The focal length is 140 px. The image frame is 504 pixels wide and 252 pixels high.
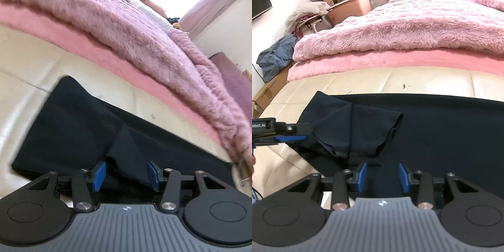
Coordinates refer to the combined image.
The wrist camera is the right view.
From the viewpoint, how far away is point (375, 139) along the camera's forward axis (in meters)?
0.22

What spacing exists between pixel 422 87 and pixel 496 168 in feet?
0.69

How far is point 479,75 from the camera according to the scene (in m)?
0.26

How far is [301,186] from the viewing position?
0.08m

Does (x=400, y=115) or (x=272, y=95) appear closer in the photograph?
(x=400, y=115)

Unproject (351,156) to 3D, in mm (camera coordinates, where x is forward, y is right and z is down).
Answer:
(220, -41, 48)

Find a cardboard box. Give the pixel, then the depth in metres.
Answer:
(270,91), 1.034 metres

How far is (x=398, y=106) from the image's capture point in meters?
0.26

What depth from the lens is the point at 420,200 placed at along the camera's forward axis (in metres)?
0.06

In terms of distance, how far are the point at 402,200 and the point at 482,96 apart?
268mm

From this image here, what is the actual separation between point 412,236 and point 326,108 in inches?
11.35

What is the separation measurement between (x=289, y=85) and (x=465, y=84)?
28.39 inches

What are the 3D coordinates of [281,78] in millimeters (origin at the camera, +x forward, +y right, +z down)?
(1105, -921, -455)

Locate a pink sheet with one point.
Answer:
(404, 57)

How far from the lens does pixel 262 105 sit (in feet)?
3.27

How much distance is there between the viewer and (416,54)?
364 mm

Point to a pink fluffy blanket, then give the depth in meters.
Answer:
(414, 29), 0.341 meters

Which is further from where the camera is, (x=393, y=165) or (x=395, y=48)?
(x=395, y=48)

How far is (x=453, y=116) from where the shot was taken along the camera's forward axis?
20.9 centimetres

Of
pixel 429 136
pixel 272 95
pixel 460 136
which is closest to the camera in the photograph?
pixel 460 136
